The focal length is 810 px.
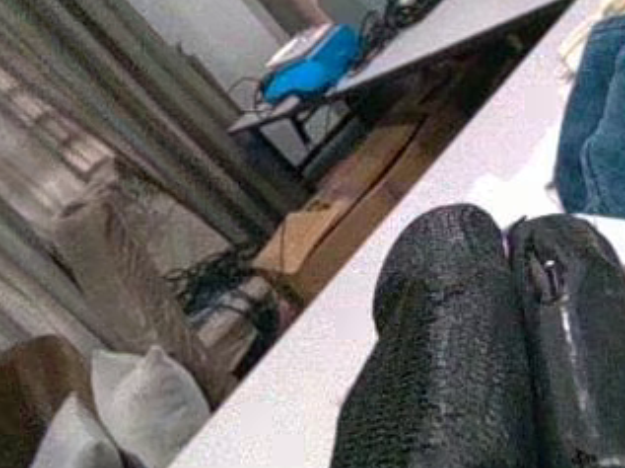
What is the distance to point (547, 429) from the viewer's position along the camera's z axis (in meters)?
0.062

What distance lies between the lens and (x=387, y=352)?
0.237 ft

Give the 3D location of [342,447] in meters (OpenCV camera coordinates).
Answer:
(0.003, 0.018, 0.069)

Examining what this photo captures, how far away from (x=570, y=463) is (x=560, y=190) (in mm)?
382

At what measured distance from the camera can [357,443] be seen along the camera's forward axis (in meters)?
0.067

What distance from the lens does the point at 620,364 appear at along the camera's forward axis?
0.064 metres

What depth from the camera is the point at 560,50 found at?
2.347ft

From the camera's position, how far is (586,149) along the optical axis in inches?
15.32

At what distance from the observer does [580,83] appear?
0.416 m

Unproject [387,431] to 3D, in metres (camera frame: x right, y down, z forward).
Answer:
(0.006, 0.016, 0.065)

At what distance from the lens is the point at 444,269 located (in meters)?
0.077

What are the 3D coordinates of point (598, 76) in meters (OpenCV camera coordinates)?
(0.150, -0.083, 0.401)

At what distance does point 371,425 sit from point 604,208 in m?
0.334

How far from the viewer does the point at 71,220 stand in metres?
1.453
